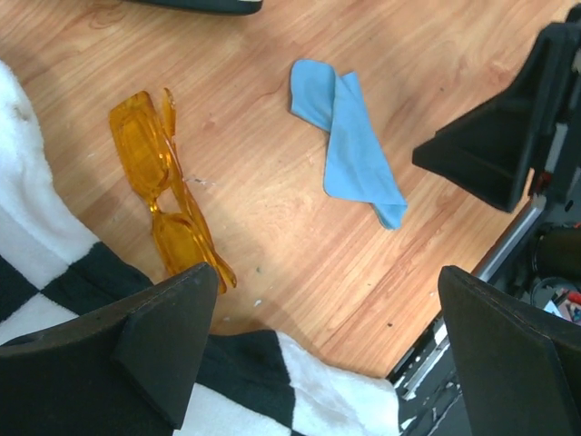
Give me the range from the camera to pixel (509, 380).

3.4 inches

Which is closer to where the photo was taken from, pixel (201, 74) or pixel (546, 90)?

Pixel (546, 90)

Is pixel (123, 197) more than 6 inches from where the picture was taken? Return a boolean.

True

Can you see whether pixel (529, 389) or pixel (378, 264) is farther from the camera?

Pixel (378, 264)

